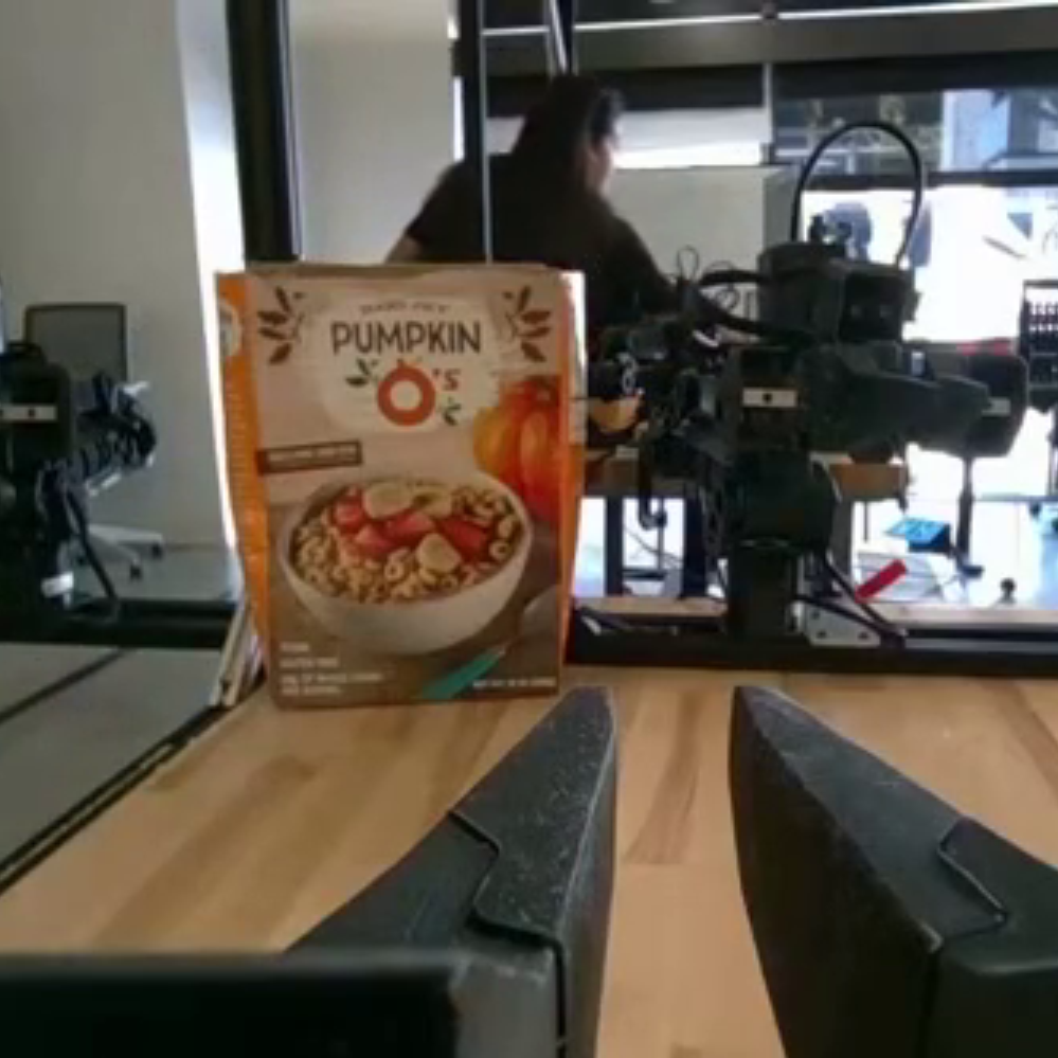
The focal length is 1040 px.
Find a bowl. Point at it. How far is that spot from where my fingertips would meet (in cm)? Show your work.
Where the fingertips would meet: at (701, 752), depth ≈ 10.9 cm
Bowl: at (398, 624), depth ≈ 69.9 cm
Ahead = object depth − fingertip depth = 69.9 − 10.9 = 59.0 cm
Right of the fingertips ≈ -14.6 cm
Down from the fingertips ≈ 1.5 cm
Distance = √(ahead² + right² + down²) = √(59.0² + (-14.6)² + 1.5²) = 60.8 cm
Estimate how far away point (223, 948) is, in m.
0.44
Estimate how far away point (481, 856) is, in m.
0.07
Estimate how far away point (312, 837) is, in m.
0.53
